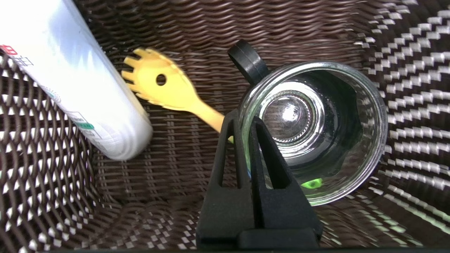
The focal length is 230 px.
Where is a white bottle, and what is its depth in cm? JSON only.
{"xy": [47, 40], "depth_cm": 10.4}
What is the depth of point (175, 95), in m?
0.18
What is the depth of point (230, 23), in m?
0.17
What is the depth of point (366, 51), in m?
0.18
